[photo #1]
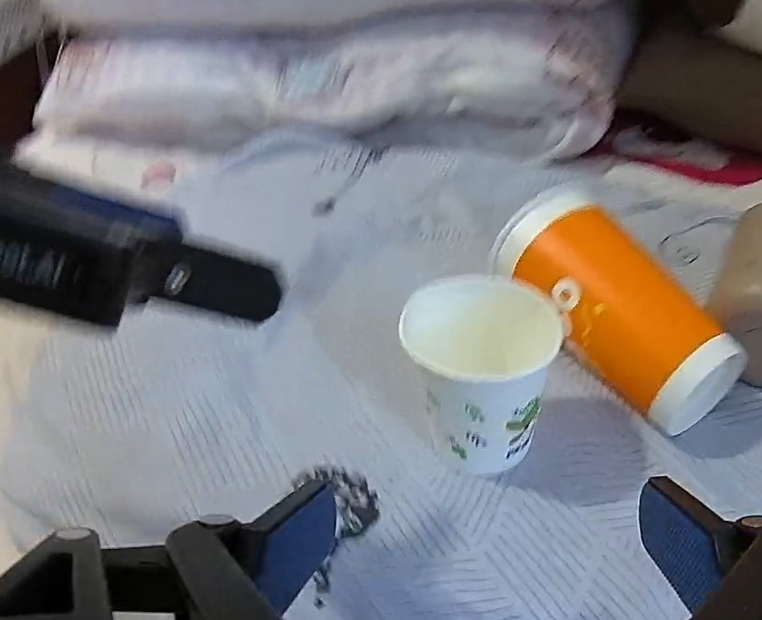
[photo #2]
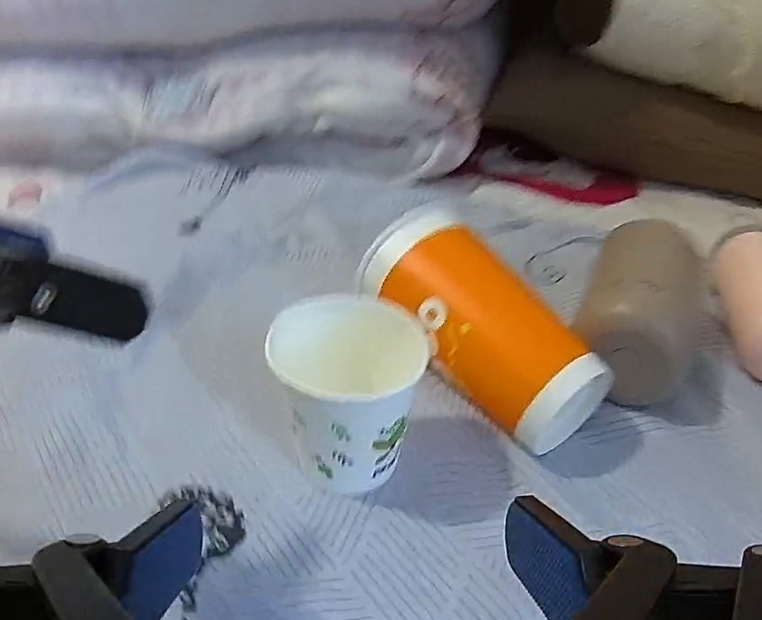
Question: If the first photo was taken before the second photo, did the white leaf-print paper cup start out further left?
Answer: no

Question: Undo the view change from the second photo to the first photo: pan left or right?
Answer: right

